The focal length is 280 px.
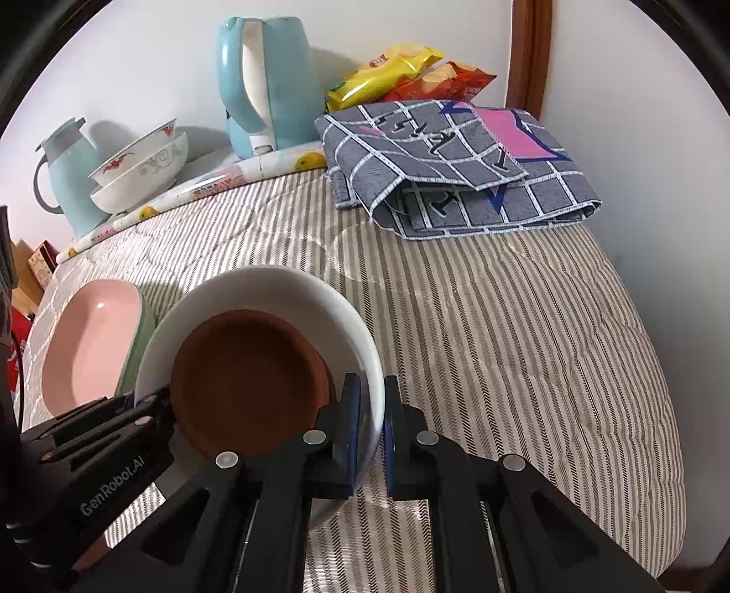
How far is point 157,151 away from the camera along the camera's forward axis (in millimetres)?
257

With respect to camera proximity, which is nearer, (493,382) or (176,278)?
(493,382)

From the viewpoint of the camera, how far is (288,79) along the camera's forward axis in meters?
0.242

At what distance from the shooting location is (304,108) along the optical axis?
281mm

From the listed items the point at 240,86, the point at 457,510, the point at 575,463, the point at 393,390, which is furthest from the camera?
the point at 240,86

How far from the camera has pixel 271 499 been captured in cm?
5.2

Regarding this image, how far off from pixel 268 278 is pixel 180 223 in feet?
0.842

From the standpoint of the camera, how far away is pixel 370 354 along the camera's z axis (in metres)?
0.104

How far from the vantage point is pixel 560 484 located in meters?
0.116

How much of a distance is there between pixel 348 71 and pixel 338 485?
52.5 cm

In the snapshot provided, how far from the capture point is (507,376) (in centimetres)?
15.9

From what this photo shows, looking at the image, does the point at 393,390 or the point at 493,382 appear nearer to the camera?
the point at 393,390

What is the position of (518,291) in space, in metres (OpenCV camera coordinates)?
(0.112, -0.015, 0.191)

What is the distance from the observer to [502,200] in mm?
231

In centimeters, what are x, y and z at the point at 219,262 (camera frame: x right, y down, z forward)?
(-13.9, -4.4, 22.9)

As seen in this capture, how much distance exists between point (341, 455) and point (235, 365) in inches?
2.63

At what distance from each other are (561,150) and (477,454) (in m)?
0.319
